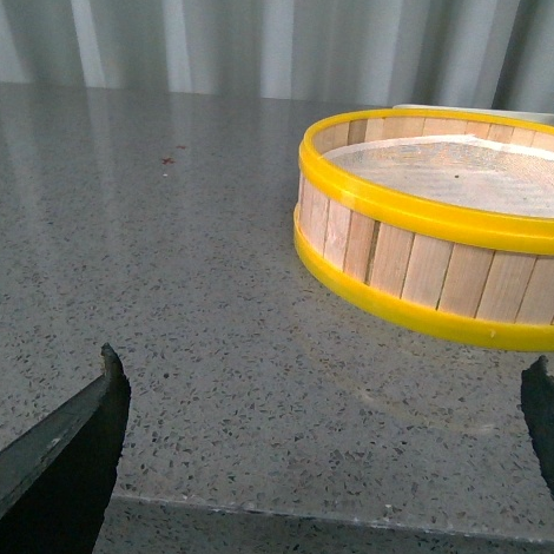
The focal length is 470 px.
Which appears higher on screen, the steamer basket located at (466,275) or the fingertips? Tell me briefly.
The steamer basket located at (466,275) is higher in the camera image.
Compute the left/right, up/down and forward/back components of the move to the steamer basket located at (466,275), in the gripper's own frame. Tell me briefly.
It's 75 mm right, 32 mm down and 107 mm forward.
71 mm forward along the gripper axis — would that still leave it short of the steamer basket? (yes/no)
Yes
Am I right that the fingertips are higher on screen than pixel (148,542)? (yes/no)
Yes.
